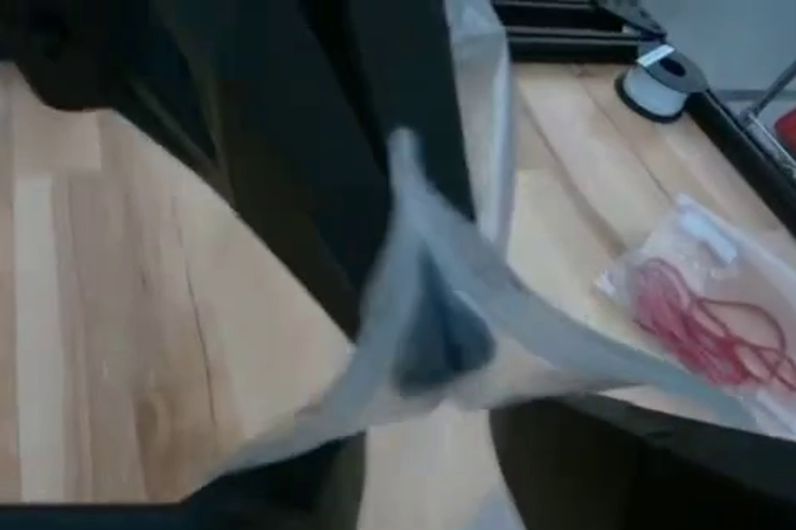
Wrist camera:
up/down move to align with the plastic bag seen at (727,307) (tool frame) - down 0.075 m
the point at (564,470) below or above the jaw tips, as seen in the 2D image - below
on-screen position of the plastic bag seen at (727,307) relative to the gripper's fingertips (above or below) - above
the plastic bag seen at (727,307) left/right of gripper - right
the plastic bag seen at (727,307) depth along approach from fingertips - 0.239 m
